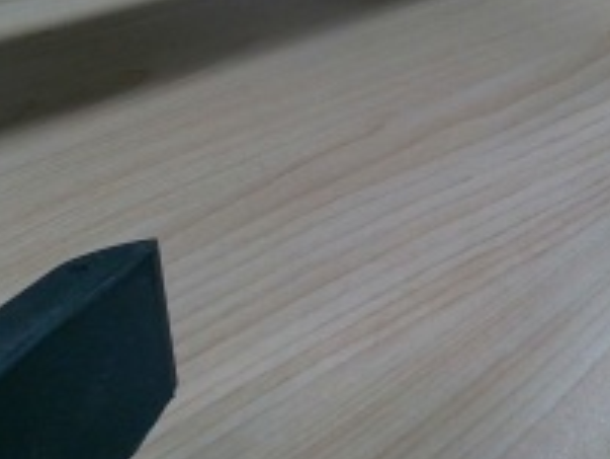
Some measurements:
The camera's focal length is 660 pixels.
1. Given the surface at <362, 269> and the surface at <456, 457>, return the one closer to the camera.
the surface at <456, 457>
2. The surface at <474, 338> is how far from the camera in centimeters? Round it.
14 cm
3. How far away from the viewer does the surface at <280, 375> sit in centimeters? Round it.
14 cm
4. how far the surface at <280, 375> from the surface at <362, 269>
[centimeters] Round it.
4 cm
5. Am I right that the surface at <80, 89> is closer to the camera than the surface at <192, 238>, or not? (yes/no)
no
